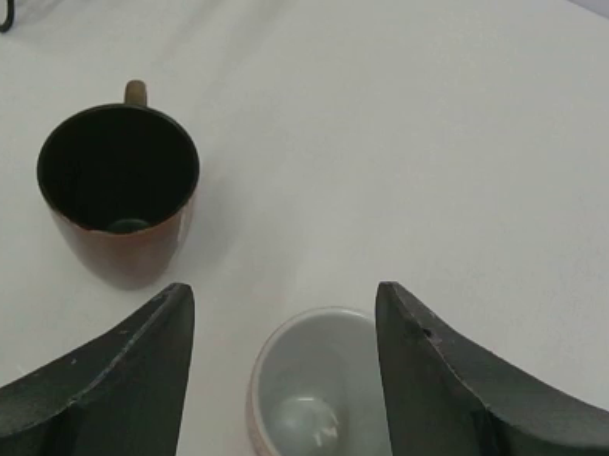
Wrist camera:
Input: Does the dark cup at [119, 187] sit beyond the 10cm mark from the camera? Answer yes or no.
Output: yes
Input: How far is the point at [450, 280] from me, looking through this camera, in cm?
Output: The depth is 35.6cm.
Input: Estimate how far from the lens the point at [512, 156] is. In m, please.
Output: That's 0.412m.
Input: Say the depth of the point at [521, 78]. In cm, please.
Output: Estimated at 45.2cm.
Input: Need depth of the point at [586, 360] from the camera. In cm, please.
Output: The camera is 34.6cm from the point at [586, 360].
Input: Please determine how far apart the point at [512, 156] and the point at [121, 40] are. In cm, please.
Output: It comes to 27.5cm.
